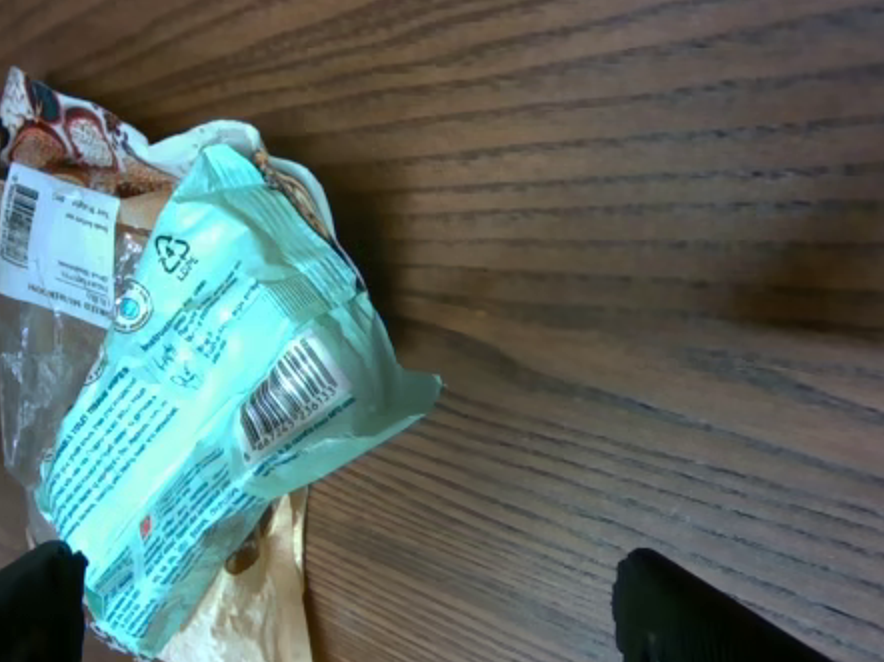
<question>The barcode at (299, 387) gets reached by a sideways scan starting at the image centre if the scan goes which way, left or right?</question>
<answer>left</answer>
<question>Where would you grab the barcode, its right or left side, to pull it in toward the middle of the image?</question>
<answer>right</answer>
